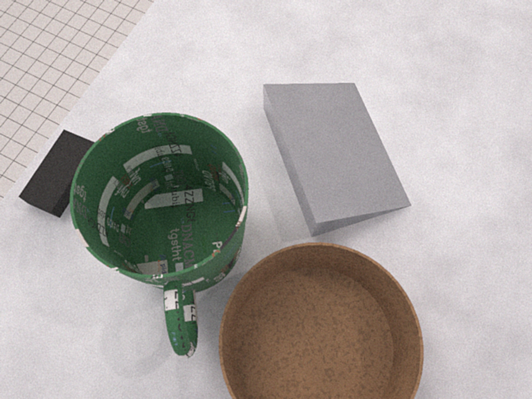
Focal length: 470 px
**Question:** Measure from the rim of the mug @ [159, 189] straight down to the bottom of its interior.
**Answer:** 0.09 m

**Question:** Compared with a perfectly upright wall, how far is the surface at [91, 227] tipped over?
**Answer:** 4°

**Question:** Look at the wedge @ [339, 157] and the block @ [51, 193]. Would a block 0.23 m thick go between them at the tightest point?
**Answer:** No

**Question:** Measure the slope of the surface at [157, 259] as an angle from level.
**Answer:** 0°

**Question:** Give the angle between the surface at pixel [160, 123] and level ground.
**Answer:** 87°

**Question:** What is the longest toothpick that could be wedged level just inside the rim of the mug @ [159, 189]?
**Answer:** 0.09 m

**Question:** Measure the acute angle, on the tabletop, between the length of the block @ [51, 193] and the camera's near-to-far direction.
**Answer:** 24°

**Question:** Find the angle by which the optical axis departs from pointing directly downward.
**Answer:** 21°

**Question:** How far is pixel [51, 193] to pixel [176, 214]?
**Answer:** 0.09 m

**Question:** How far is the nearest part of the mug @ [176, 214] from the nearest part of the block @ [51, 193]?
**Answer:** 0.05 m

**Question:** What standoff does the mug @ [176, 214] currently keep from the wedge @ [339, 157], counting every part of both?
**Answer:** 0.04 m

